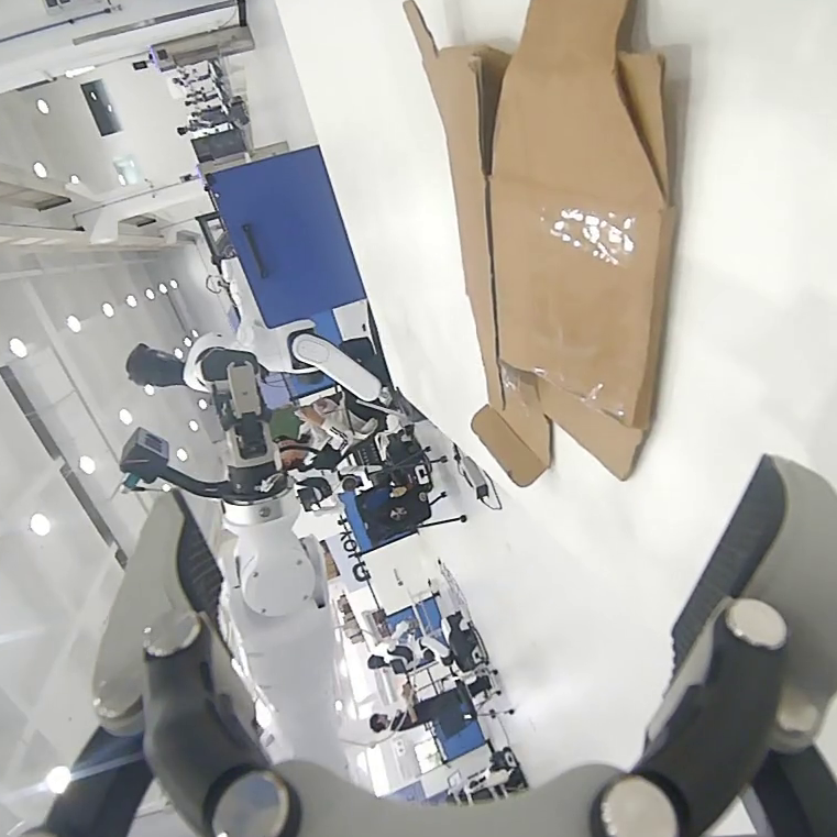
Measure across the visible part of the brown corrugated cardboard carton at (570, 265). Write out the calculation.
Actual size ≈ 17.5 cm
Opposite edges: (529, 10), (602, 462)
Size in pixels = √((602 − 529)² + (462 − 10)²) = 458 px
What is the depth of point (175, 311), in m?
5.963
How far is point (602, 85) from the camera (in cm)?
15.2
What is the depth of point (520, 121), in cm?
19.2
